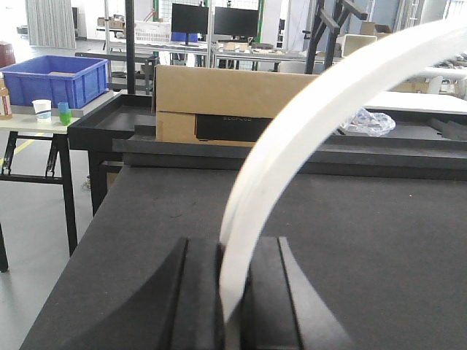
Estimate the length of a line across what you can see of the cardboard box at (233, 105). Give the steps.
Actual size: about 20.8 cm
Edge pixels: (231, 144), (236, 70)
Size in the image = sqrt((236 - 231)^2 + (144 - 70)^2) = 74 px
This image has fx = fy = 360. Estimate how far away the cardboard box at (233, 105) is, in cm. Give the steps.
Distance = focal length * actual size / size in the image = 360 * 20.8 / 74 = 101.2 cm
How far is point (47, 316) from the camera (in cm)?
53.5
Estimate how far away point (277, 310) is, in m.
0.076
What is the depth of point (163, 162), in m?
1.024
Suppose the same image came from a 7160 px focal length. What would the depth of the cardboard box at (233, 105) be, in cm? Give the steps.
Distance = focal length * actual size / size in the image = 7160 * 20.8 / 74 = 2012.5 cm
